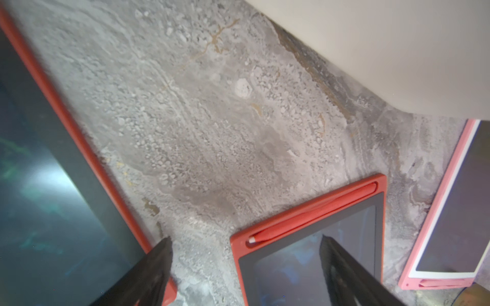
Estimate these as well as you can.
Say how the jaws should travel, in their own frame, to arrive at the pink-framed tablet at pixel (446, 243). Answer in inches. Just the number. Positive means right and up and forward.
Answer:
[+9.8, -4.1, +3.2]
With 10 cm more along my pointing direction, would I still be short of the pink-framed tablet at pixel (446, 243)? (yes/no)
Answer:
No.
